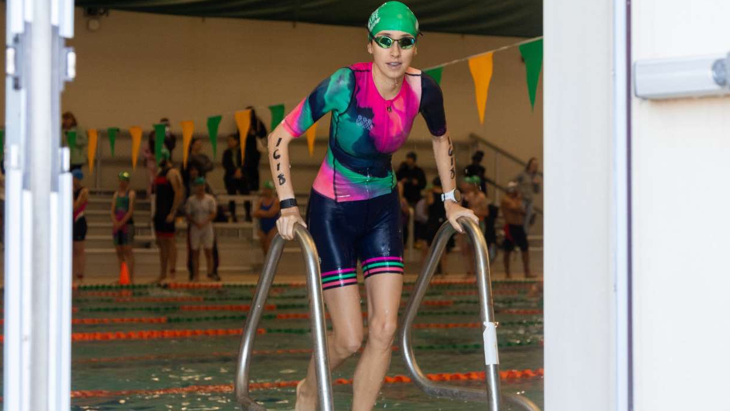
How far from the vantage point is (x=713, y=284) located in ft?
6.14

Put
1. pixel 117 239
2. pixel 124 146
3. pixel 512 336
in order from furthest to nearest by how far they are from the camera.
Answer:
pixel 124 146
pixel 117 239
pixel 512 336

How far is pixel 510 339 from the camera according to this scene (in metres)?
10.3

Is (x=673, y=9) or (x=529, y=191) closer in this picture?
(x=673, y=9)

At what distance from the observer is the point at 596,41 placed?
206 cm

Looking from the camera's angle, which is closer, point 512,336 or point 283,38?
point 512,336

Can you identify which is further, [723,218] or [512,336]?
[512,336]

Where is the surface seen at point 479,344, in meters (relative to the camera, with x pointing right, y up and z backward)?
(0.98, -1.19, -10.14)

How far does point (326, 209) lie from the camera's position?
15.9ft

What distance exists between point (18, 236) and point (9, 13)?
1.29 feet

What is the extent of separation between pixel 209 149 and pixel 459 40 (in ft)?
18.6

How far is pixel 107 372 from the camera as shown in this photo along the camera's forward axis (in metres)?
7.96

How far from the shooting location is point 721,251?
187 cm

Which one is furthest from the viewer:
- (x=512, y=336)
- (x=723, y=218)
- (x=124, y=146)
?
(x=124, y=146)

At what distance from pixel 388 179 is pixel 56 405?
296 centimetres

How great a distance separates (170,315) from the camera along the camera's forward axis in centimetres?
1212

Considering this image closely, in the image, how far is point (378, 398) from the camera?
6.95 meters

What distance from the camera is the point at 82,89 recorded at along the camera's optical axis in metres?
20.7

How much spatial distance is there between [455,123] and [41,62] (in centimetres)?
2090

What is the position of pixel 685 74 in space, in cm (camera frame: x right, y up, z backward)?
(51, 21, -188)

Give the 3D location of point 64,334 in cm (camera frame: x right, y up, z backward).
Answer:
(-54, -23, -211)

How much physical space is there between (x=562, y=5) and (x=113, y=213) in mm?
14639

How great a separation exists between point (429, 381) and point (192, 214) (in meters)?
11.7
